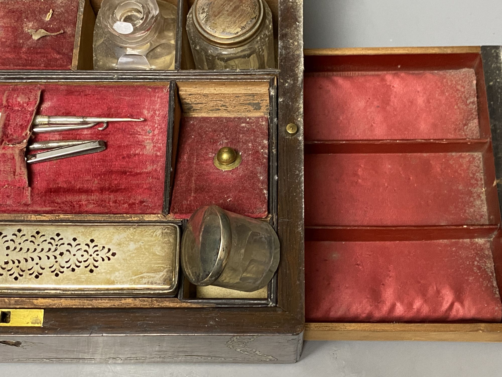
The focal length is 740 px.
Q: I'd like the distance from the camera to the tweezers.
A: 21.4 in
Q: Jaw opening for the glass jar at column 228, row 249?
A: 1.9 in
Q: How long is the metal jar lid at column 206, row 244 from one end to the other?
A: 2.0 in
